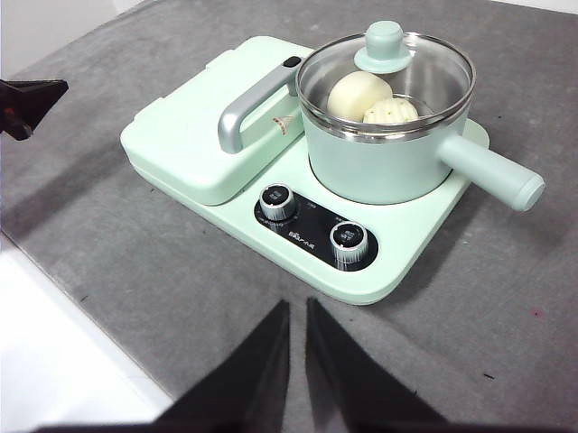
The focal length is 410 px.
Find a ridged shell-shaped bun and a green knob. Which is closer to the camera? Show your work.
Ridged shell-shaped bun: pixel (390, 112), depth ~ 37.0 cm
Green knob: pixel (384, 47), depth ~ 32.6 cm
Comparison: 32.6 < 37.0
Answer: green knob
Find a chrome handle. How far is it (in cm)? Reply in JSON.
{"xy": [247, 109], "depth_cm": 40.6}
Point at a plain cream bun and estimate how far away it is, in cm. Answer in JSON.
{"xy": [358, 95], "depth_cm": 38.9}
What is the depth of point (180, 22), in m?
0.809
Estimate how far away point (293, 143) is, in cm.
46.6
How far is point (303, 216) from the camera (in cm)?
39.4
